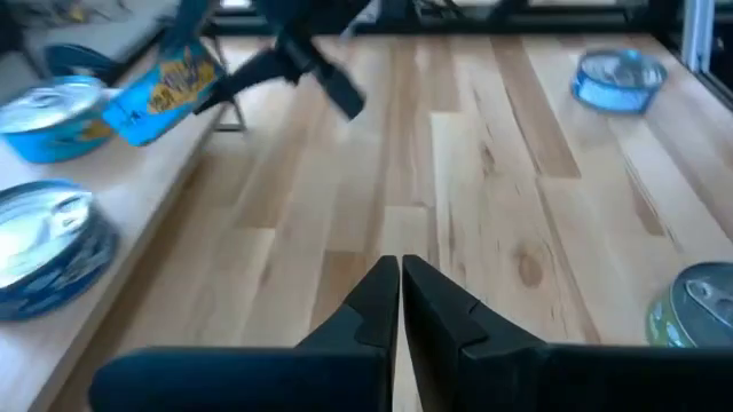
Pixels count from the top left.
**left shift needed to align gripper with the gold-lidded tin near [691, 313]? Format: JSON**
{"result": false}

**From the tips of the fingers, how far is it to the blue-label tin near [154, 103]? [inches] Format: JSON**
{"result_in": 8.4}

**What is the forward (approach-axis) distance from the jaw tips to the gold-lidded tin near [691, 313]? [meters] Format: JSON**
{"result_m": 0.082}

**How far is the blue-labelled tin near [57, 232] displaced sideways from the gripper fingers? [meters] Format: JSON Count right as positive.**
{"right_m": -0.189}

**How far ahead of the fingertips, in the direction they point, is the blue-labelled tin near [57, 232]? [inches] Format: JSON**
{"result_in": 3.8}

